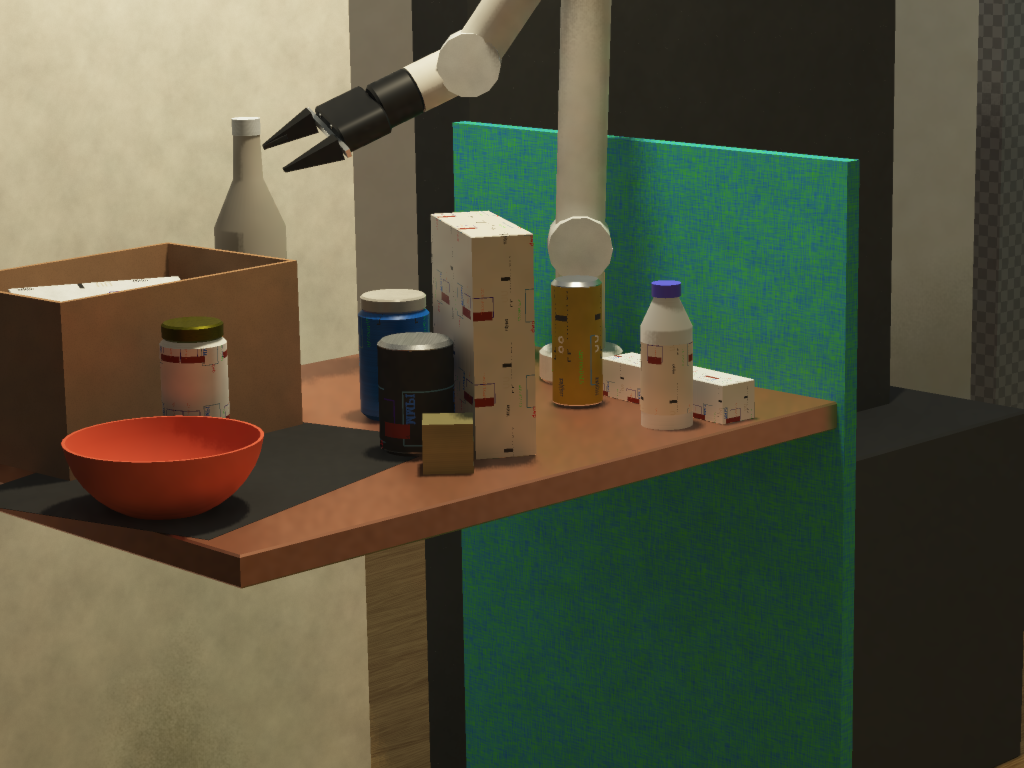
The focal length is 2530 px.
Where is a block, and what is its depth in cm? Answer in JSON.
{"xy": [447, 443], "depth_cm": 237.9}
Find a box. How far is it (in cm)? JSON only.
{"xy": [488, 326], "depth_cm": 241.2}
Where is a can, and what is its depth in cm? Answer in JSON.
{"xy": [577, 341], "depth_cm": 262.8}
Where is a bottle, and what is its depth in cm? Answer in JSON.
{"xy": [666, 360], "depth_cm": 253.2}
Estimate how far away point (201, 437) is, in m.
2.343
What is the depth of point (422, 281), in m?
3.409
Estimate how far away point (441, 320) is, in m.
2.531
